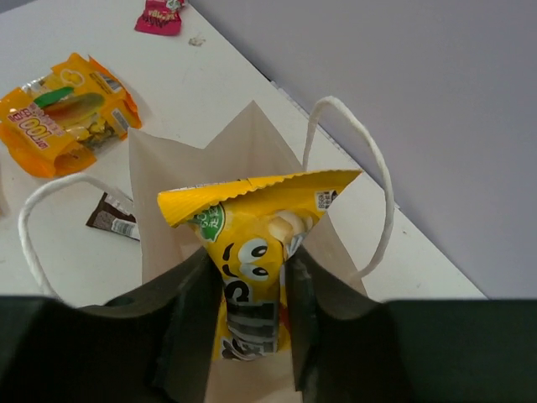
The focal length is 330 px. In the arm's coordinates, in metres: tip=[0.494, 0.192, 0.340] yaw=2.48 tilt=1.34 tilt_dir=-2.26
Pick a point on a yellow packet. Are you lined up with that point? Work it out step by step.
Yellow packet: at (250, 222)
Going straight down, the gripper lands at: (254, 243)
Offset right in the picture ≈ -0.005 m
Offset up in the picture ≈ -0.009 m, after correcting for the viewing angle (in raw pixels, the point is above the landing spot)
Picture right, in the arm's axes = (cos(yaw), sin(yaw)) = (cos(2.48), sin(2.48)) = (-0.789, 0.614)
Picture up, in the arm's axes = (-sin(yaw), cos(yaw)) = (-0.614, -0.789)
Move = offset right · picture right + offset up · picture up = -0.005 · (-0.789, 0.614) + (-0.009) · (-0.614, -0.789) = (0.009, 0.004) m
Goal = tip + move = (0.494, 0.192) + (0.009, 0.004) = (0.503, 0.196) m
Distance to move = √(0.009² + 0.004²) = 0.010 m
Lined up (within 0.02 m)? 0.010 < 0.02, so yes
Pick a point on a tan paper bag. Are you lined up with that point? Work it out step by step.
Tan paper bag: at (248, 149)
Going straight down, the gripper lands at: (254, 243)
Offset right in the picture ≈ -0.003 m
Offset up in the picture ≈ 0.100 m
Picture right, in the arm's axes = (cos(yaw), sin(yaw)) = (cos(2.48), sin(2.48)) = (-0.789, 0.614)
Picture up, in the arm's axes = (-sin(yaw), cos(yaw)) = (-0.614, -0.789)
Move = offset right · picture right + offset up · picture up = -0.003 · (-0.789, 0.614) + 0.100 · (-0.614, -0.789) = (-0.059, -0.081) m
Goal = tip + move = (0.494, 0.192) + (-0.059, -0.081) = (0.435, 0.111) m
Distance to move = √((-0.059)² + (-0.081)²) = 0.100 m
Lined up (within 0.02 m)? 0.100 ≥ 0.02, so no
